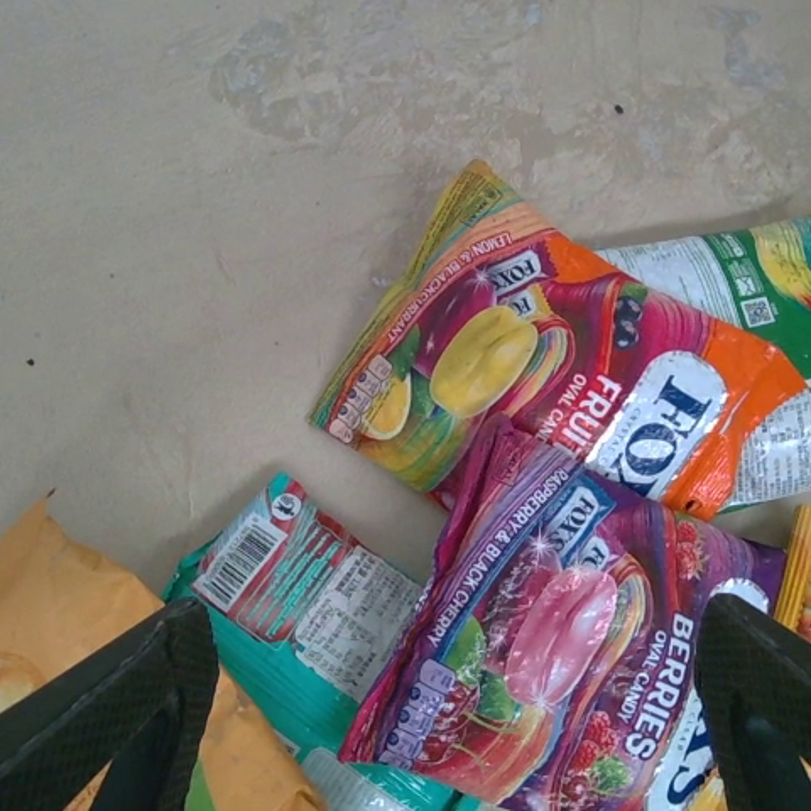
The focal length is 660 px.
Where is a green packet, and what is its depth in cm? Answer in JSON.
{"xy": [800, 283], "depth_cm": 28.6}
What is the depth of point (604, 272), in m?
0.280
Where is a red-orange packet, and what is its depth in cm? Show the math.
Location: (507, 320)
Edge pixels: (391, 289), (726, 499)
Size in the image = √((726 − 391)² + (499 − 289)²) = 395 px
Actual size ≈ 16.5 cm
Distance = focal length × actual size ÷ size in the image = 660 × 16.5 ÷ 395 = 27.6 cm
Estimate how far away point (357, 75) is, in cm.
34.2
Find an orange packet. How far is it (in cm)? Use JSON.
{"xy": [41, 600], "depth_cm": 20.2}
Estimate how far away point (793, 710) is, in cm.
7.0
